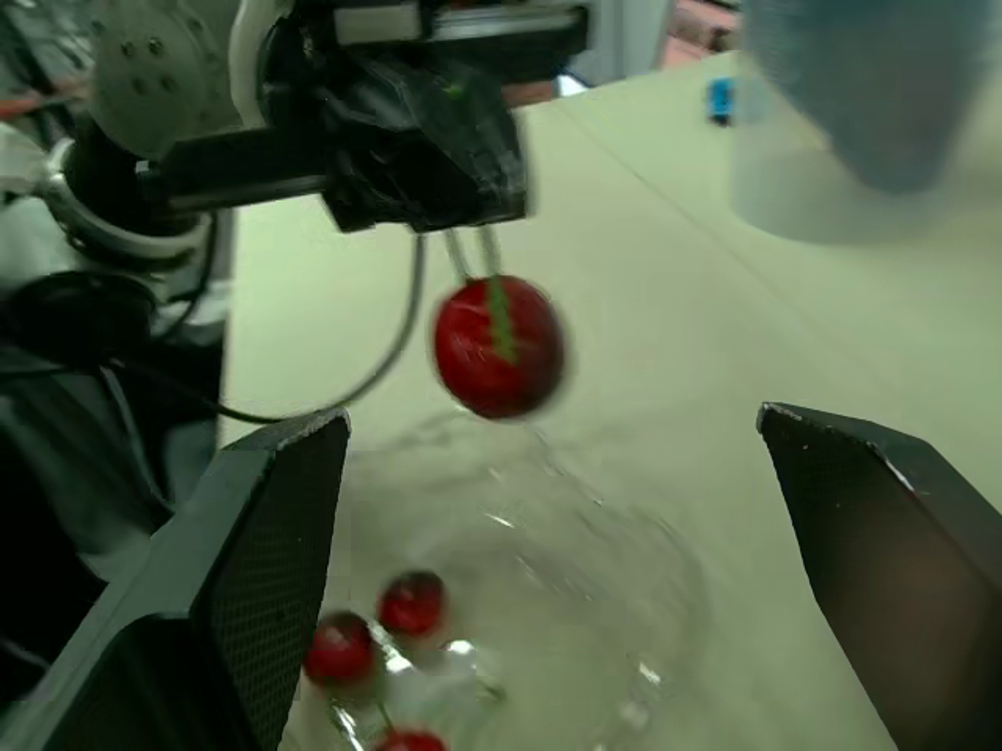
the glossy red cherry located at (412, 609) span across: 29 mm.
